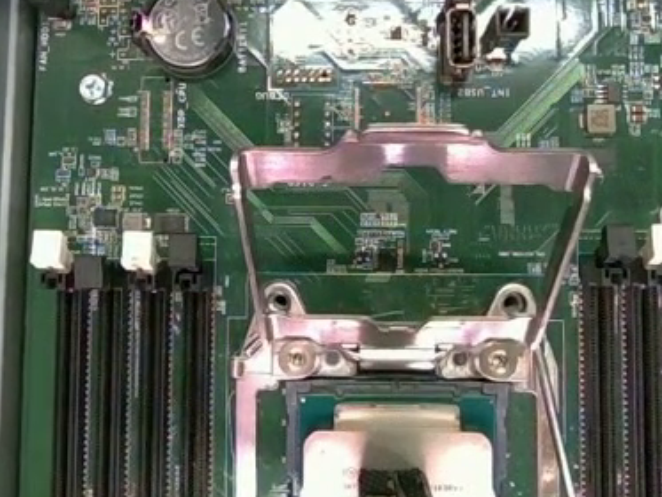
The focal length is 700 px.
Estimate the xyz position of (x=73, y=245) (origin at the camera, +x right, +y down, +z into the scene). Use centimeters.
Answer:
(-6.3, -0.1, 17.3)

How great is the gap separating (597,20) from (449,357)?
0.089 m

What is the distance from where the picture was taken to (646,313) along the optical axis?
162mm

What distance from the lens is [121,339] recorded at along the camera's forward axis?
0.550ft

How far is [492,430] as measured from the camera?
0.532 ft

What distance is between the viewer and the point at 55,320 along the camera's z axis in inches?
6.66

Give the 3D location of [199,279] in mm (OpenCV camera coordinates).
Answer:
(-30, 7, 159)

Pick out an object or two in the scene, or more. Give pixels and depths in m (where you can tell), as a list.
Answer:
- cpu cover [414, 171]
- round coin battery [187, 27]: 0.165 m
- green circuit board [352, 59]: 0.169 m

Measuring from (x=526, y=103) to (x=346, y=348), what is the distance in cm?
7.2

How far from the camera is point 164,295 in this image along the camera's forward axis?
0.166 metres

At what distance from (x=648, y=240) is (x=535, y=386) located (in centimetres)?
4.2

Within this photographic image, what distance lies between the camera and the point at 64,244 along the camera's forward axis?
158 millimetres

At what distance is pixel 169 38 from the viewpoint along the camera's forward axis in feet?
0.542

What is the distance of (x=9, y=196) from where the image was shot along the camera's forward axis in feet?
0.550
